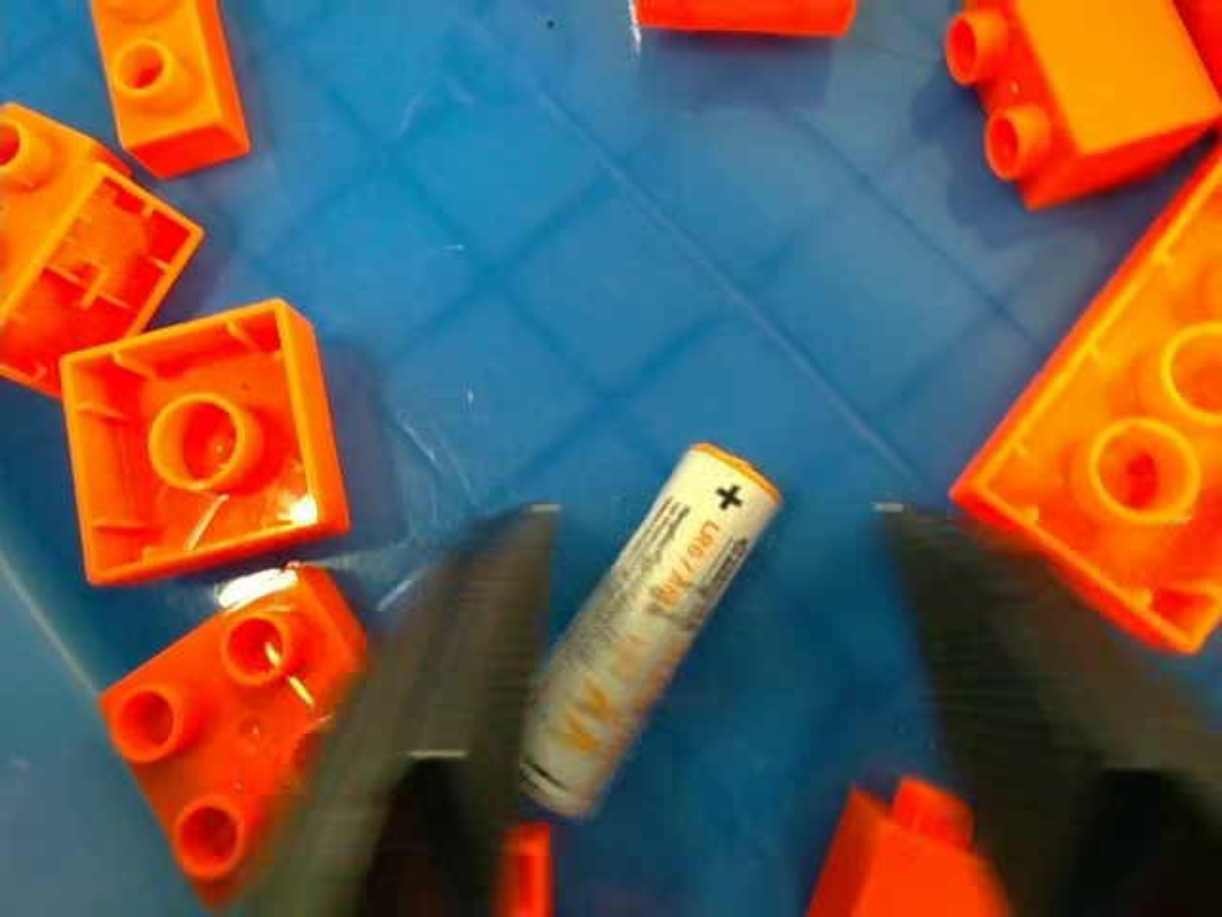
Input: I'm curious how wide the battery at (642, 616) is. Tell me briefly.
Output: 0.015 m wide.
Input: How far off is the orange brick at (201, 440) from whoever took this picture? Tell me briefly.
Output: Close to 0.107 m.
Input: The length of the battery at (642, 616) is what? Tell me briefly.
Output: Approximately 0.053 m.
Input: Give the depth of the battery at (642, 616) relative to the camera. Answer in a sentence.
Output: I'd estimate 0.101 m.
